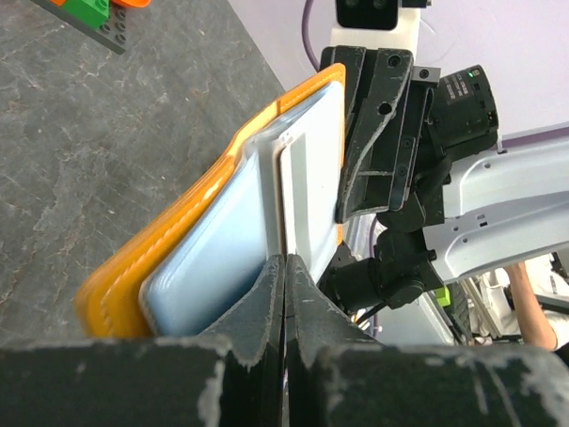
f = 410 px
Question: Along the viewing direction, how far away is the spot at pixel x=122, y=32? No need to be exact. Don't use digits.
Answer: Thirty-nine centimetres

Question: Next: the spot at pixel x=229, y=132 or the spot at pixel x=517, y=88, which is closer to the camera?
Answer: The spot at pixel x=229, y=132

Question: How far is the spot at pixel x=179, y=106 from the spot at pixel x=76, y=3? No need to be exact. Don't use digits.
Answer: Thirteen centimetres

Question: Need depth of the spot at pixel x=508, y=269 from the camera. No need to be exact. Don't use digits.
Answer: One hundred thirty-five centimetres

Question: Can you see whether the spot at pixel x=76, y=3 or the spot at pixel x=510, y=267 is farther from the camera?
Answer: The spot at pixel x=510, y=267

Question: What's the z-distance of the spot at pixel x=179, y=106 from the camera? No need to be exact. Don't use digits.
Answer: Forty-four centimetres

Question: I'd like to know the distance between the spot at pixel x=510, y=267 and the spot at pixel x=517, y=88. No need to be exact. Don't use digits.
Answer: Eighty-eight centimetres

